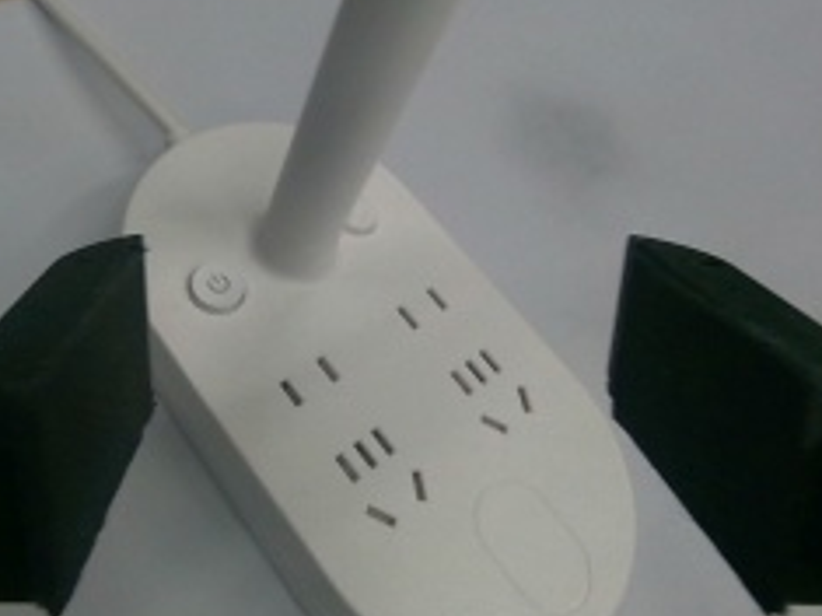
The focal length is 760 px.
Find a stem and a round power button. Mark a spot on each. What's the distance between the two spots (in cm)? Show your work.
Stem: pixel (379, 43), depth ≈ 15.2 cm
Round power button: pixel (218, 288), depth ≈ 21.0 cm
Offset across the image ≈ 6.6 cm
Depth offset = 21.0 - 15.2 = 5.8 cm
Distance = √(offset across the image² + depth offset²) = √(6.6² + 5.8²) = 8.8 cm
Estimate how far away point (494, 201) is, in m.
0.304
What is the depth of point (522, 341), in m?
0.229
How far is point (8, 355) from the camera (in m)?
0.072
